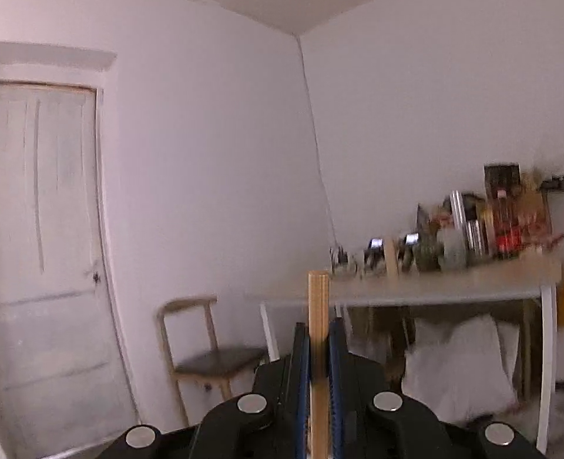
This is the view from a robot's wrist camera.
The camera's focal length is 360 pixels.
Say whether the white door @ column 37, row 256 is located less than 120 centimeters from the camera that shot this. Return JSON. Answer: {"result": false}
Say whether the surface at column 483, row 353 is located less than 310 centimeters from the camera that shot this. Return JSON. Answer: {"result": true}
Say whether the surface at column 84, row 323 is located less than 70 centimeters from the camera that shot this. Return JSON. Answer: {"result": false}
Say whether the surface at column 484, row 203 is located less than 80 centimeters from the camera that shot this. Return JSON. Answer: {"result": false}
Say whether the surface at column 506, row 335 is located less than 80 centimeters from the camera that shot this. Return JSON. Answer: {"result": false}
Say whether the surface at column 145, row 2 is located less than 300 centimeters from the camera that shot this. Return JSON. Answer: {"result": true}
